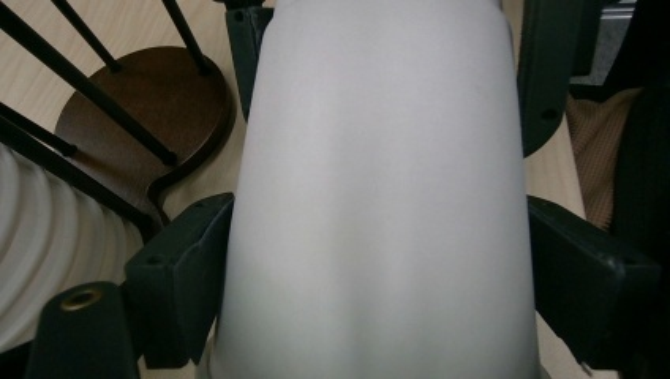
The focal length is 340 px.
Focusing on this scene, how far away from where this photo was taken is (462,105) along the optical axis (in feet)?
0.204

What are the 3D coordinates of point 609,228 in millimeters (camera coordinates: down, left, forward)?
(24, -174, 216)

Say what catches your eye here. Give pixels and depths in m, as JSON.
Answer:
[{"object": "dark round holder", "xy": [146, 108], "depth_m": 0.210}]

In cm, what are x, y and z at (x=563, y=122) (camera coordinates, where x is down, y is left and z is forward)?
(-3.7, -12.4, 18.4)

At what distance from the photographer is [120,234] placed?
0.501 feet

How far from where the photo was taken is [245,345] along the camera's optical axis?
0.063 meters

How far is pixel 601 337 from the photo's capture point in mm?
60

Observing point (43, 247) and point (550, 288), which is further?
point (43, 247)

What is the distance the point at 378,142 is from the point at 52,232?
0.122 m

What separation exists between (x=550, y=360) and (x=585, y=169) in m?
0.148

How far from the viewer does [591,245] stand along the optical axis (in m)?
0.062

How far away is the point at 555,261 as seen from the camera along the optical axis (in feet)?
0.228

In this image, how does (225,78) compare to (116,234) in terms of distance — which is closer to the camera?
(116,234)

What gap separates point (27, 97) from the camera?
240 millimetres

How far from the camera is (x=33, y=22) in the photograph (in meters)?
0.276

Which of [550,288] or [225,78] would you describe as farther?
[225,78]

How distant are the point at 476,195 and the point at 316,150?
0.096 feet

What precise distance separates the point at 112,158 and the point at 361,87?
0.614ft
